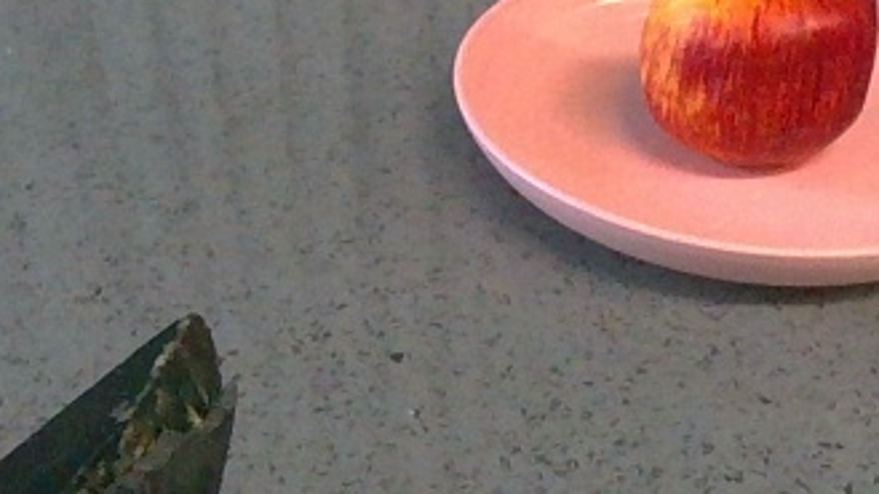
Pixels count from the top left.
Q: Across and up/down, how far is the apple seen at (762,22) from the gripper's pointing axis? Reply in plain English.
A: The gripper should go 0.049 meters to the right and 0.058 meters down.
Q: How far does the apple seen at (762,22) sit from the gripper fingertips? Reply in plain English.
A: 0.203 meters from the fingertips.
